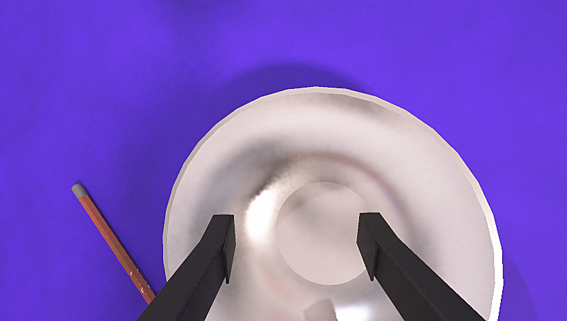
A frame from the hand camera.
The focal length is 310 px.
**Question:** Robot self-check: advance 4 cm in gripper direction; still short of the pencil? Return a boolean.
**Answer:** true

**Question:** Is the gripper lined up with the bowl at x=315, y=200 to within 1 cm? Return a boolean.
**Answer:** false

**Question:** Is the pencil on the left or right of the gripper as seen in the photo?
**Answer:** For the pencil, it's left.

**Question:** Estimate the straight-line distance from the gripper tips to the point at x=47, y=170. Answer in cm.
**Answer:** Approximately 27.0 cm.

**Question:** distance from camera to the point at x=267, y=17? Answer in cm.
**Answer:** About 23.6 cm.

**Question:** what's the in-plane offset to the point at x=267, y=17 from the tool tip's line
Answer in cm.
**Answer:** Move 1.6 cm to the left and 10.5 cm up.

